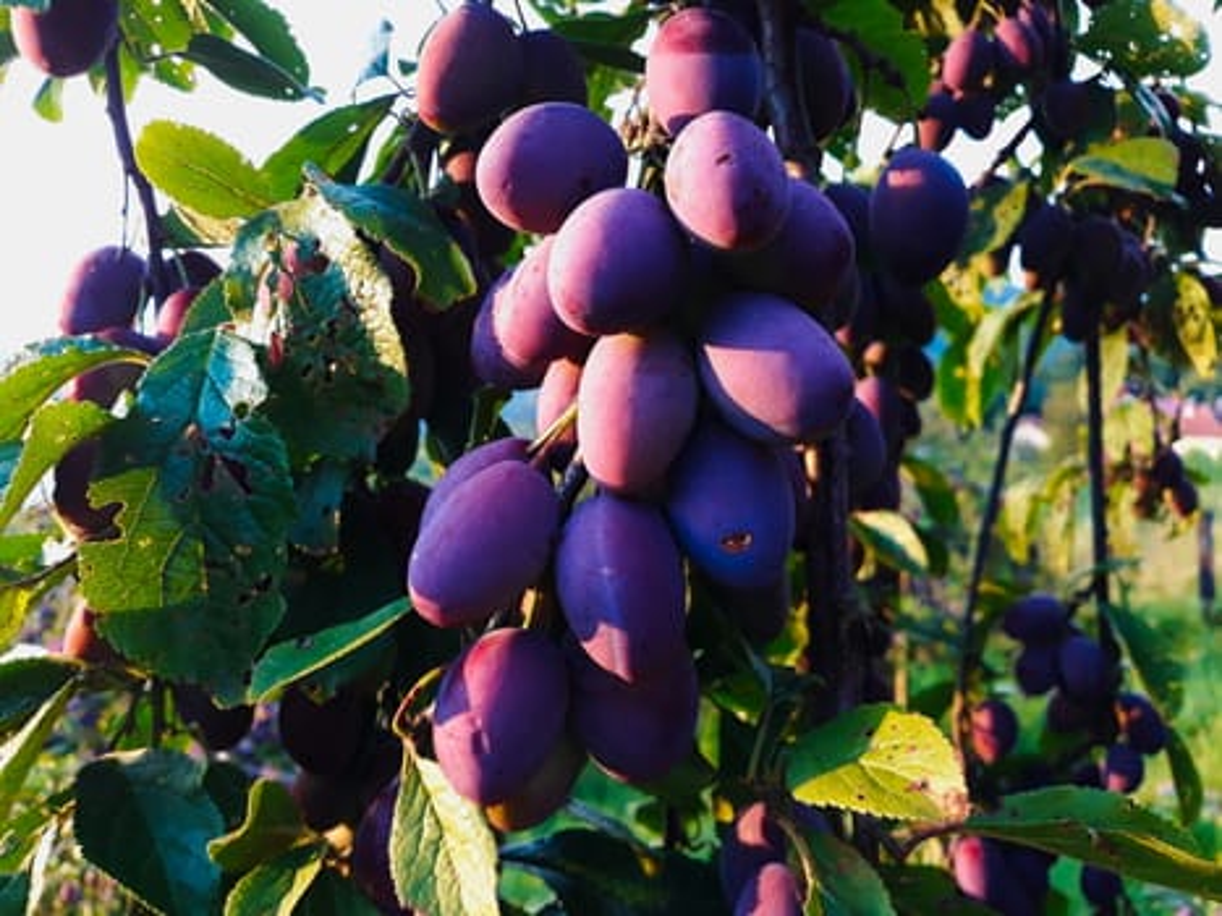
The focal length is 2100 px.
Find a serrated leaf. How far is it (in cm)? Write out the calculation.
Position in the image: (192, 519)
Edges: (184, 679), (205, 333)
Span in pixels = sqrt((205 - 184)**2 + (679 - 333)**2) = 347 px
True span ~ 8.0 cm
Distance = focal length * true span / span in pixels = 2100 * 8.0 / 347 = 48.4 cm
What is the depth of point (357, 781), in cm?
55.6
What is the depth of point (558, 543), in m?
0.463
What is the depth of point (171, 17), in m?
0.693
